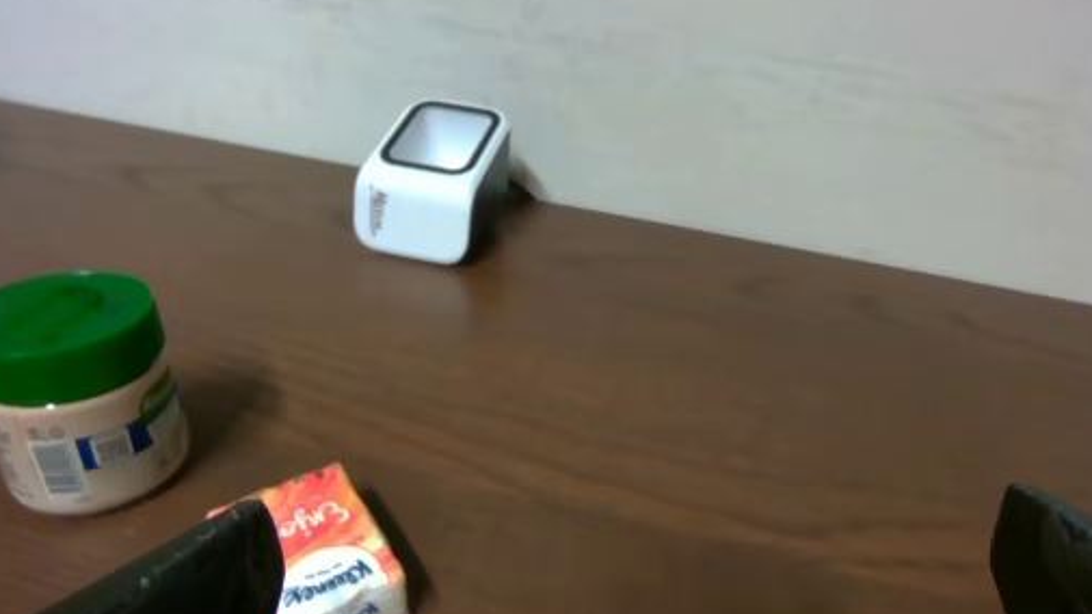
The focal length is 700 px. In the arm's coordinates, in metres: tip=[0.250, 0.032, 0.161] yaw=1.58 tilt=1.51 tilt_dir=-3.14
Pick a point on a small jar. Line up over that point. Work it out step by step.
Small jar: at (59, 338)
Spot straight below the gripper: below the image
Offset right in the image ≈ -0.204 m
Offset up in the image ≈ 0.151 m
Image right, in the arm's axes = (cos(yaw), sin(yaw)) = (cos(1.58), sin(1.58)) = (-0.009, 1.000)
Image up, in the arm's axes = (-sin(yaw), cos(yaw)) = (-1.000, -0.009)
Move = offset right × image right + offset up × image up = -0.204 × (-0.009, 1.000) + 0.151 × (-1.000, -0.009) = (-0.149, -0.205) m
Goal = tip + move = (0.250, 0.032) + (-0.149, -0.205) = (0.101, -0.173) m
Length of the move = √((-0.149)² + (-0.205)²) = 0.253 m
Already lined up (within 0.02 m)? 0.253 ≥ 0.02, so no
